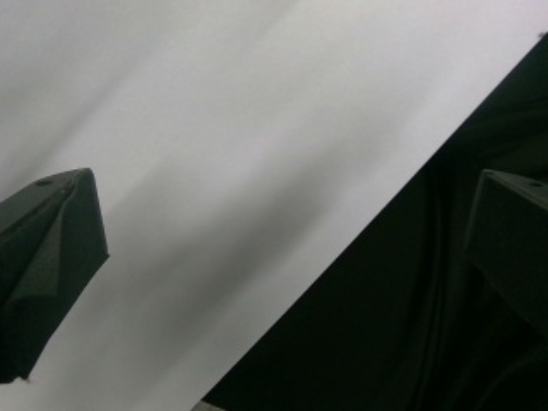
Input: distance from camera to point (427, 346)? Round it.
Output: 22 centimetres.
Input: Is it point (48, 273) or point (250, 319) that's closer to the camera?
Output: Point (48, 273).
Input: If I'm looking through this camera, how far away is point (137, 180)? Round it.
Output: 11 centimetres.
Input: I want to know how far point (113, 214) is from point (381, 52). Round it.
Output: 10 centimetres.
Input: Find the distance between point (339, 177) and the camera. Round it.
Output: 13 centimetres.
Input: Along the viewing direction, how far away is point (381, 52)? Round it.
Output: 12 centimetres.
